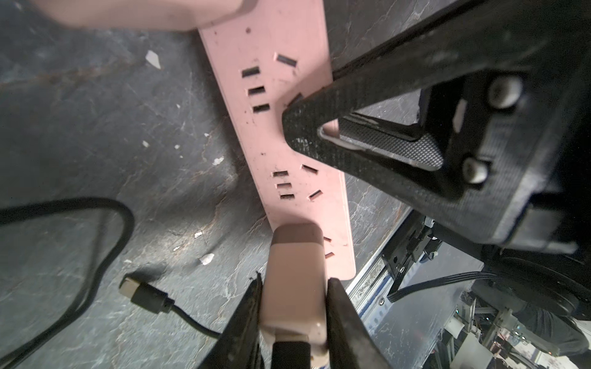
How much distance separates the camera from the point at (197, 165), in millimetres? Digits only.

102

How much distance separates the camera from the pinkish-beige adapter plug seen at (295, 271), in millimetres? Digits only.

90

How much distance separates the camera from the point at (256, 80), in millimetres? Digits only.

78

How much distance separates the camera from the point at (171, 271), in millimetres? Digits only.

111

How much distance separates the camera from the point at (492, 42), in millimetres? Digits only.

45

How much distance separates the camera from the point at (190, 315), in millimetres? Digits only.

125

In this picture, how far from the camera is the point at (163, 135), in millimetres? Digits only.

91

